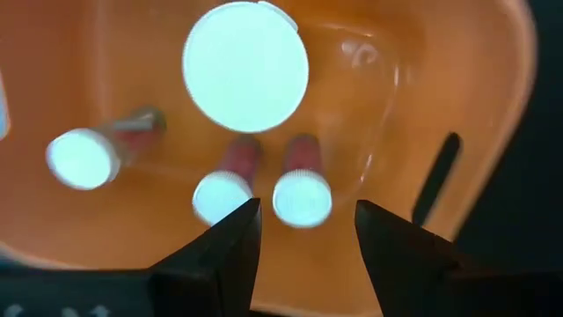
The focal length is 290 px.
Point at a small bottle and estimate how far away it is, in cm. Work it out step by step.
Pixel: (302, 198)
Edges: (277, 181), (326, 181)
Size in pixels = 326 - 277 = 49 px
True size: about 2.3 cm
Distance = focal length * true size / size in pixels = 290 * 2.3 / 49 = 13.6 cm
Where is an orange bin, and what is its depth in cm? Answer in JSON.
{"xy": [423, 62], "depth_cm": 14.8}
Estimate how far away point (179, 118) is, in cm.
18.5
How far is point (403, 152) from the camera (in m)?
0.164
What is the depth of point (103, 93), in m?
0.173
